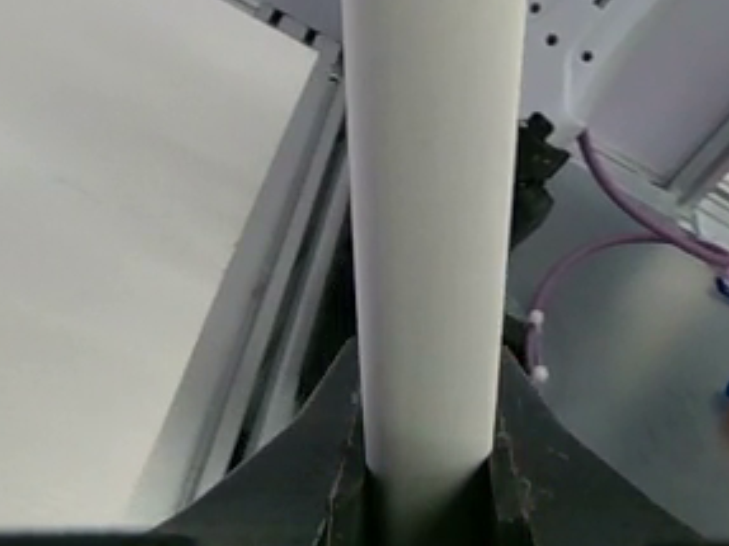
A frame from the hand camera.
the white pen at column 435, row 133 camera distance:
0.072 m.
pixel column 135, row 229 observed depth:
0.522 m.
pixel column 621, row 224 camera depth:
0.772 m.
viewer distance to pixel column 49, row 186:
0.515 m.
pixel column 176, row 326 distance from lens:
0.491 m.
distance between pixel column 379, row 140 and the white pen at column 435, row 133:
0.004 m.
